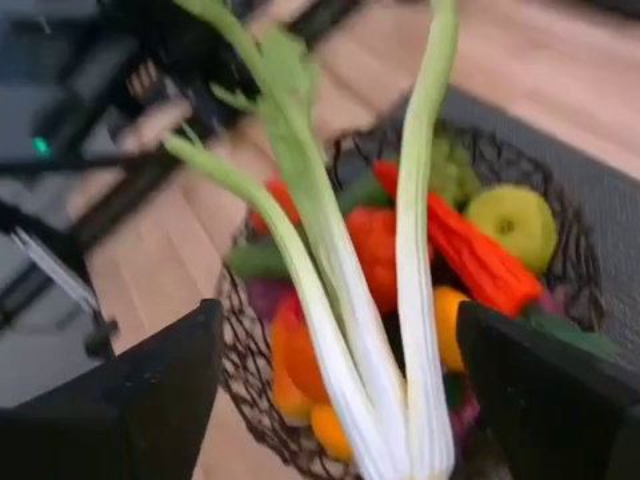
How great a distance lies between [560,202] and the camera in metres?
0.322

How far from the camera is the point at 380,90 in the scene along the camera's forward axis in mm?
585

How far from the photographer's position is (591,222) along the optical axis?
15.91 inches

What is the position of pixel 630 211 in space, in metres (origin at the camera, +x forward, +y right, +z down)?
(0.395, 0.278, -0.026)

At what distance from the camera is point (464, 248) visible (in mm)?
292

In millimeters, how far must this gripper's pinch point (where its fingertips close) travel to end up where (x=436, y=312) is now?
194

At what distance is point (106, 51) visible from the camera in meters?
0.851

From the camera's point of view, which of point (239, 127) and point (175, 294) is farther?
point (239, 127)

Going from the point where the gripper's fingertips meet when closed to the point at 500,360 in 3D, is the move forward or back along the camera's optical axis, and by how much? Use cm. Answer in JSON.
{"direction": "back", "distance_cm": 2.1}

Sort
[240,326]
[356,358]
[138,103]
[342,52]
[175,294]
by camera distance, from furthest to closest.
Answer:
[138,103], [342,52], [175,294], [240,326], [356,358]

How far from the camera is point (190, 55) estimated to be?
1.908 ft

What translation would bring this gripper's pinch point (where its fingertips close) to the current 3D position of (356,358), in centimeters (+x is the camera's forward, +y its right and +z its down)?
(13.9, 1.4, 4.8)

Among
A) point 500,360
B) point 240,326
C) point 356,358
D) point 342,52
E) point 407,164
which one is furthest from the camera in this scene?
point 342,52

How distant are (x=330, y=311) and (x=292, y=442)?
14.4 cm

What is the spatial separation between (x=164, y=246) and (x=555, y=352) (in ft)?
2.015

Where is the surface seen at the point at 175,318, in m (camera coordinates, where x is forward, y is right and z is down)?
(0.560, -0.190, 0.103)

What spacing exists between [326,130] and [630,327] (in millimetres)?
406

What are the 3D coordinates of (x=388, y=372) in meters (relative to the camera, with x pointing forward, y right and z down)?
(0.240, 0.038, 0.074)

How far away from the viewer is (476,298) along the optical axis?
292 mm

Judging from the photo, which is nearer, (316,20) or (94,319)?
(94,319)

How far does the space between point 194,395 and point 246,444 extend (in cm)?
41.1

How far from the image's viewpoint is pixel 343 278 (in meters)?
0.265

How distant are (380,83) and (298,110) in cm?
34.0

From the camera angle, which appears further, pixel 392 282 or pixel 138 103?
pixel 138 103

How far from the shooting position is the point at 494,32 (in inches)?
21.66

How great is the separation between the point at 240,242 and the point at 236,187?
4.39 inches

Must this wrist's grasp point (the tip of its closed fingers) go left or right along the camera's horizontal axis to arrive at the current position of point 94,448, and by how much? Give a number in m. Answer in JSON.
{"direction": "left", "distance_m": 0.033}
